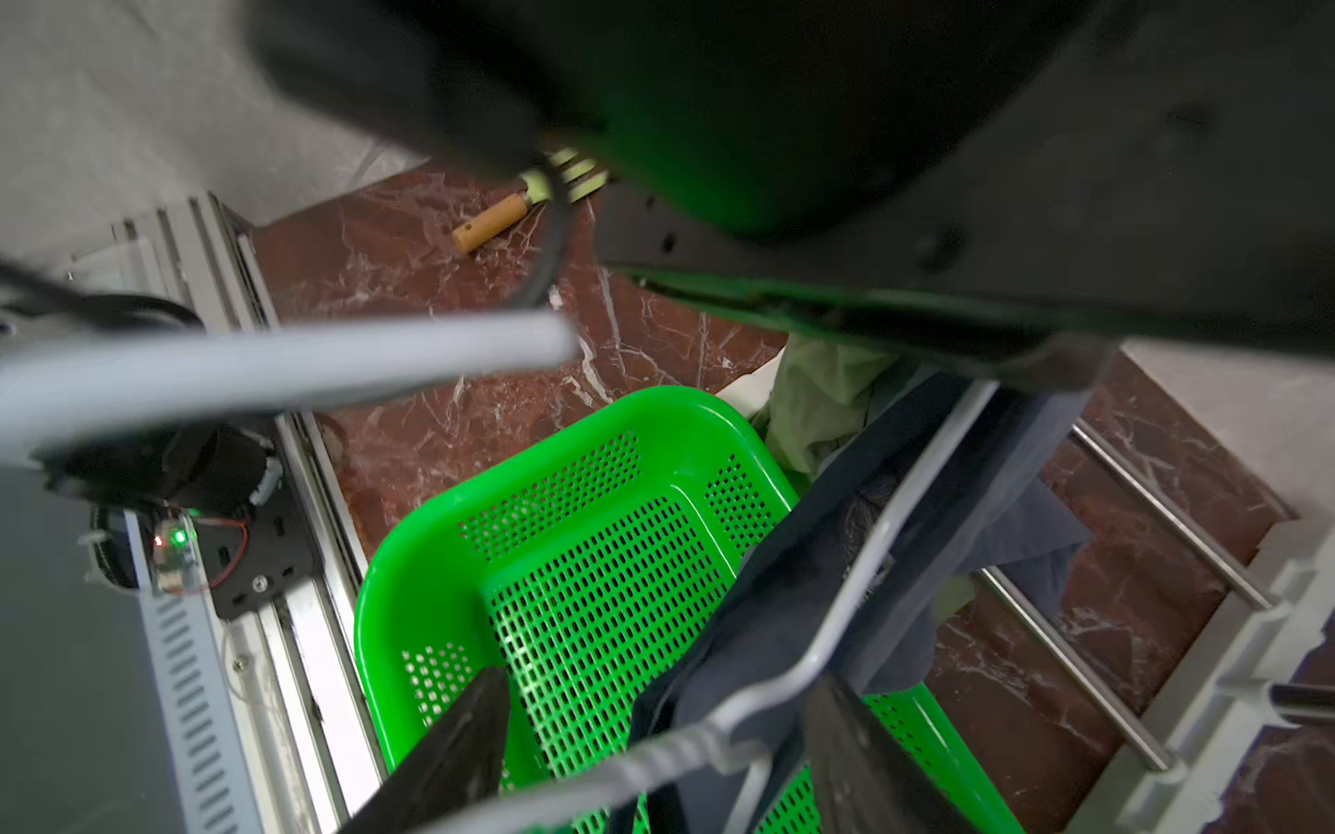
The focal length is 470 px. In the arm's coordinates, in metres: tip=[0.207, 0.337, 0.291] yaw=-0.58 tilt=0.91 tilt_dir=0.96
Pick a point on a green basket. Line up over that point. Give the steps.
Green basket: at (563, 571)
Spot straight below the gripper: (641, 670)
Error right in the picture ≈ -0.062 m
Error up in the picture ≈ 0.063 m
Picture right, in the arm's axes = (cos(yaw), sin(yaw)) = (cos(-0.58), sin(-0.58)) = (0.836, -0.548)
Picture up, in the arm's axes = (-sin(yaw), cos(yaw)) = (0.548, 0.836)
Move = error right · picture right + error up · picture up = -0.062 · (0.836, -0.548) + 0.063 · (0.548, 0.836) = (-0.017, 0.087) m
Target = tip + move = (0.207, 0.337) + (-0.017, 0.087) = (0.190, 0.424) m
Length of the move = √((-0.017)² + 0.087²) = 0.089 m
Lined up already (within 0.02 m)? 0.089 ≥ 0.02, so no
